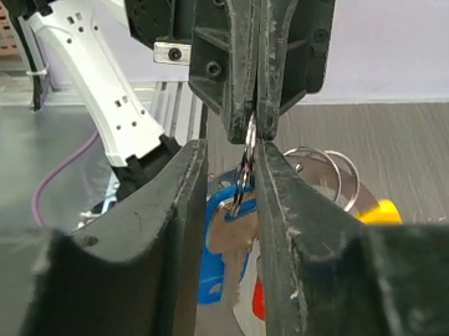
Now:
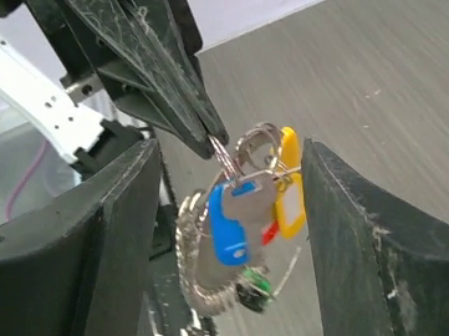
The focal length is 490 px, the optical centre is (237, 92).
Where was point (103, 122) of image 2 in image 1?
[162, 137]
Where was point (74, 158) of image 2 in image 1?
[123, 163]
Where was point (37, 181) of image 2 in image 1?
[77, 164]
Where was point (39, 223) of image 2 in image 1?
on the gripper
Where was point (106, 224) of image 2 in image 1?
on the gripper
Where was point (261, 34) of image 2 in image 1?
[343, 111]
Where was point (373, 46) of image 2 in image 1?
out of view
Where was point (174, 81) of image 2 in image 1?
moved
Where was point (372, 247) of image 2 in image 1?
on the gripper
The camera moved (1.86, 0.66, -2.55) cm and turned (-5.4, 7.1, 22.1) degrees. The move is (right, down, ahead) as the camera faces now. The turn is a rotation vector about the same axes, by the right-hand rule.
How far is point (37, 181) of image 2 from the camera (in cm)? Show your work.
In image 1: (77, 164)
Lens distortion: small
Corrected for the turn = (77, 164) rotated by (5.4, -7.1, -22.1) degrees = (43, 189)
Parallax in y = 189 - 181 = 8 px, too small to triangulate
Estimated depth ≈ 75.9 cm
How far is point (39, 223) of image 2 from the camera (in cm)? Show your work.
In image 1: it moves with the camera, so can't triangulate
Estimated depth ≈ 8.4 cm
